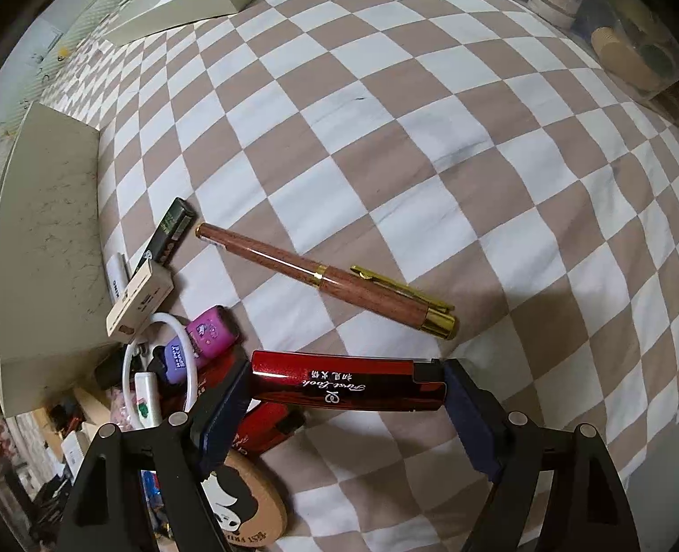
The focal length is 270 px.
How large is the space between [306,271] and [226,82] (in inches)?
6.29

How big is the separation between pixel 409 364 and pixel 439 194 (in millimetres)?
80

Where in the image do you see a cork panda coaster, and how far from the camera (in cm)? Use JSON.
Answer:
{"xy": [243, 513], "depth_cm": 11.5}

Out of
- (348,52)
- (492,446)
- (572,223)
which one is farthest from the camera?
(348,52)

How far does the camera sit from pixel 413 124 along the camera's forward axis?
4.95 inches

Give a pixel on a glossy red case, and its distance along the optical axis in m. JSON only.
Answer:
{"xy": [345, 386], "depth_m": 0.101}

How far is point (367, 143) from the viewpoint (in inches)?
5.11

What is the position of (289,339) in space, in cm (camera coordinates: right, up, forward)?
(-2.5, -3.1, 13.2)

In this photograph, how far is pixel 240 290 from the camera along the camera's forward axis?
0.139 m

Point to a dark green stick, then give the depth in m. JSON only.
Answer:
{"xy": [167, 232], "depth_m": 0.142}

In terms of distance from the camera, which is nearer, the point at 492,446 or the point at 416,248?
the point at 492,446

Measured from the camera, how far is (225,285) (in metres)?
0.142

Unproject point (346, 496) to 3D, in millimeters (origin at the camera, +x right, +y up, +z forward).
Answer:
(3, -124, 118)

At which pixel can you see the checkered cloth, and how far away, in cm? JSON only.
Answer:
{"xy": [479, 161], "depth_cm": 11.8}

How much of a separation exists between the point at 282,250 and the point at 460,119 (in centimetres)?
11.8

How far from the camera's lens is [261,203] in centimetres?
13.9

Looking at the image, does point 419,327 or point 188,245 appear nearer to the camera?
point 419,327

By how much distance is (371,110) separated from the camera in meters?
0.130

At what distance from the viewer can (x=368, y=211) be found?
0.420 ft

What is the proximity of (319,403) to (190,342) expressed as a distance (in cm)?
7.8

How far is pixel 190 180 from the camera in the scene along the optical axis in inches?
5.97
